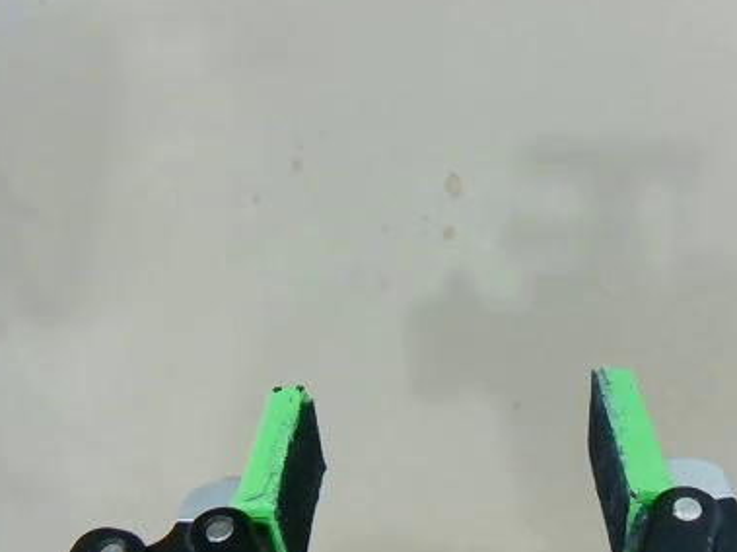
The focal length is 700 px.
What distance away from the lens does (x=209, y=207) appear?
35.5 centimetres

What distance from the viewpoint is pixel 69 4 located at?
364mm

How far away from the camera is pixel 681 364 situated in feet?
1.024

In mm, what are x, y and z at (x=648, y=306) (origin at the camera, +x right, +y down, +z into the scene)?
(131, 15, 313)

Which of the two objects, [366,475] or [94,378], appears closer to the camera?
[366,475]

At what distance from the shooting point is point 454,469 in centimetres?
34.1

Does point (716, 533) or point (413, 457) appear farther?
point (413, 457)

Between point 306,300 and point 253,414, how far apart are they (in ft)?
0.224

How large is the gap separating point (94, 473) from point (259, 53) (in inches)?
10.09

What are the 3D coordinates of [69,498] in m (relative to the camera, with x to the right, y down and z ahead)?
(-0.186, 0.136, 0.393)

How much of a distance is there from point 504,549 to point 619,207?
0.182 m

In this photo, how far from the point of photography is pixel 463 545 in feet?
1.129

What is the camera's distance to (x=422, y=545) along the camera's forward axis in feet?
1.143

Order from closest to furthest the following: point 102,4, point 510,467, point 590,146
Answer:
point 590,146, point 510,467, point 102,4

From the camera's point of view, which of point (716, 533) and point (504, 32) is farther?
point (504, 32)

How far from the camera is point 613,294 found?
1.036 feet

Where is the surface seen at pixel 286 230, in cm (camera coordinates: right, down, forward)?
(-4.1, -2.2, 34.7)

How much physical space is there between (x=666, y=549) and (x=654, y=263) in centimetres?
25.0

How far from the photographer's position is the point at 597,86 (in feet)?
1.011

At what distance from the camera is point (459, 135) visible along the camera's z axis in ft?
1.064

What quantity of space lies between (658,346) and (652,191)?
0.244 ft

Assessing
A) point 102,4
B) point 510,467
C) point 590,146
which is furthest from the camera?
point 102,4

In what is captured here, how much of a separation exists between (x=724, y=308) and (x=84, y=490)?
370 mm
